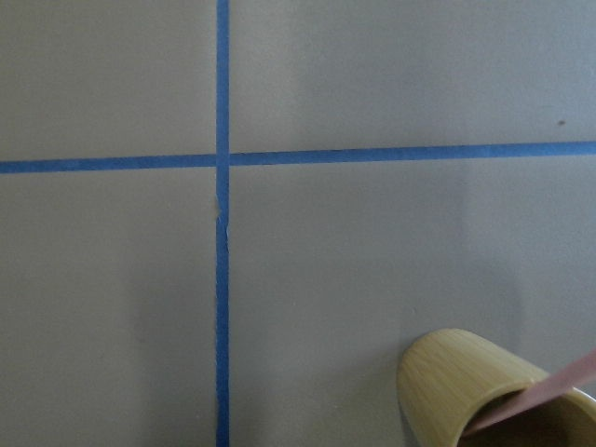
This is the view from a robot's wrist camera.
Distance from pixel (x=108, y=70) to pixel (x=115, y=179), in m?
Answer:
0.089 meters
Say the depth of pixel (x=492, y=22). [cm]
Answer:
33.4 centimeters
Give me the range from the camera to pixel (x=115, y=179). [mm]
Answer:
340 millimeters
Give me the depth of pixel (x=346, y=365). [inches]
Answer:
12.7 inches
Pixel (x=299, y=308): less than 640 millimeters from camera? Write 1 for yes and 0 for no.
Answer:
1
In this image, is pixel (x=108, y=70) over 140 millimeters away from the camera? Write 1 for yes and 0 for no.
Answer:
1
